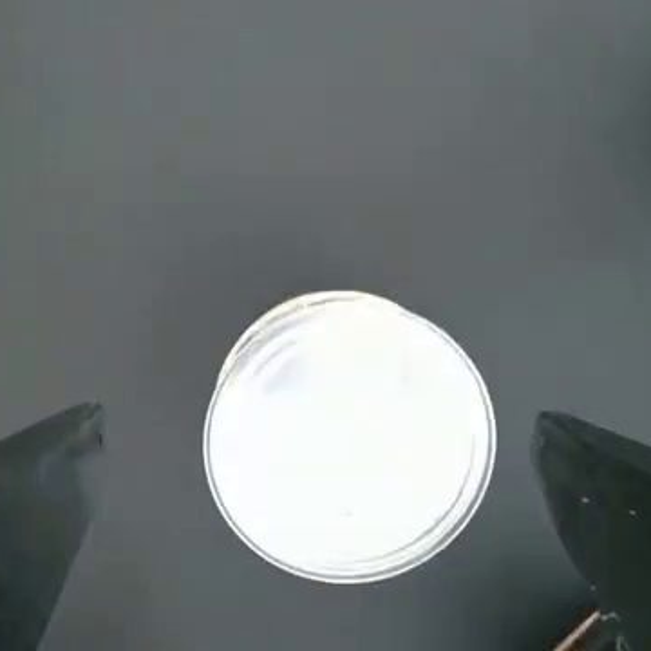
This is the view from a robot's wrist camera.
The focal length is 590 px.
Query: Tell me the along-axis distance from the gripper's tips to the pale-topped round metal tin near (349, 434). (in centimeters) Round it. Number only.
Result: 5
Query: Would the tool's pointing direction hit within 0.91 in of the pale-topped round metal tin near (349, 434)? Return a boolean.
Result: false
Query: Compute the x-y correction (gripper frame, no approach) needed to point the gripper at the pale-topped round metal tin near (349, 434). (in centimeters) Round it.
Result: right by 1 and down by 3
